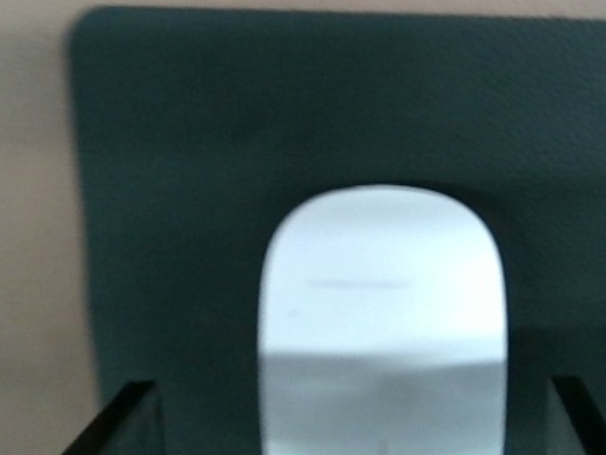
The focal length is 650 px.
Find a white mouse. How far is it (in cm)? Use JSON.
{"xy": [381, 305], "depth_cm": 15.1}
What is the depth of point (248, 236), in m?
0.168
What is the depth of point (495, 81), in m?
0.158
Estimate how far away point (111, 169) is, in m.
0.165
